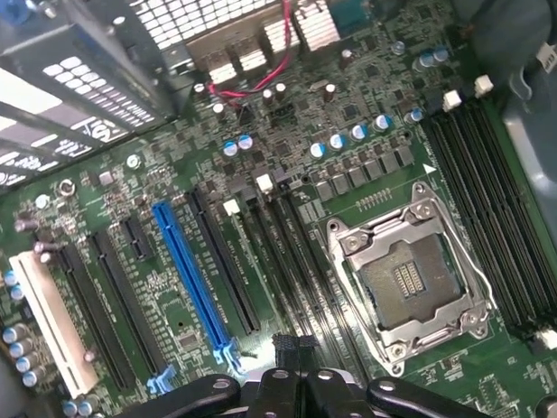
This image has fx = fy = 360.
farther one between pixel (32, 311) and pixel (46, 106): pixel (32, 311)
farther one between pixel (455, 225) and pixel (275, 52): pixel (455, 225)
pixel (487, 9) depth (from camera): 19 centimeters
